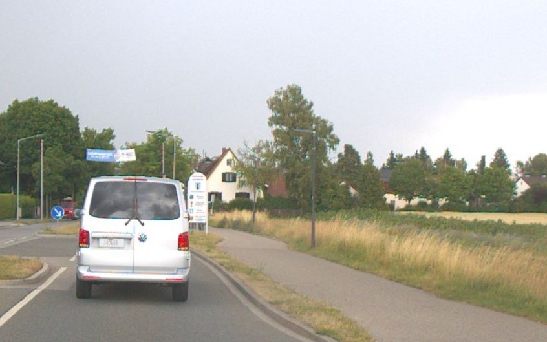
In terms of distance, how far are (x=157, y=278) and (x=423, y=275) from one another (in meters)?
9.13

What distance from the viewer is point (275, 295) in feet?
56.5

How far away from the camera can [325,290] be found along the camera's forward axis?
19.6m

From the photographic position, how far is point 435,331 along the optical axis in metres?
13.5

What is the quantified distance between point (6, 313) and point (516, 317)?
24.3ft

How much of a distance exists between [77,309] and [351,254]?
17450mm

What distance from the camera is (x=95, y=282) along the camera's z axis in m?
16.1

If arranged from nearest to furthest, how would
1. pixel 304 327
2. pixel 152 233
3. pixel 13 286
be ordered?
1. pixel 304 327
2. pixel 152 233
3. pixel 13 286

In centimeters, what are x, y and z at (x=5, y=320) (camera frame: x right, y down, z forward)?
(-345, 184, 1317)

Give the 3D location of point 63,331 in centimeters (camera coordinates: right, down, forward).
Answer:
(-254, 185, 1242)

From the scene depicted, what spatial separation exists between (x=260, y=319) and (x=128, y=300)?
2.88 m

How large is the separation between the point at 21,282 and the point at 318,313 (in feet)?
23.3

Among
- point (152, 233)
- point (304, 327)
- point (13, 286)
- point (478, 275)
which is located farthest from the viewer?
point (478, 275)

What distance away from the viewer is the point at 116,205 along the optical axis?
16081mm

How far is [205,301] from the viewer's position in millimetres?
17158

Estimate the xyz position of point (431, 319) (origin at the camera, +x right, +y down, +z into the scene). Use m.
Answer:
(2.21, 1.99, 14.96)

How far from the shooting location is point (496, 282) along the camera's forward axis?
19570mm

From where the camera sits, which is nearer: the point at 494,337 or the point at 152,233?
the point at 494,337

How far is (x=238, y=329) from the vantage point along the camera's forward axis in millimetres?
13217

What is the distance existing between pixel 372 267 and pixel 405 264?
6.21 ft

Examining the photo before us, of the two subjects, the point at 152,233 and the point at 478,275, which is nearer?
the point at 152,233

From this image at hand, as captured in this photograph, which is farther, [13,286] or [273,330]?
[13,286]

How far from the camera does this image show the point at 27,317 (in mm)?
13766
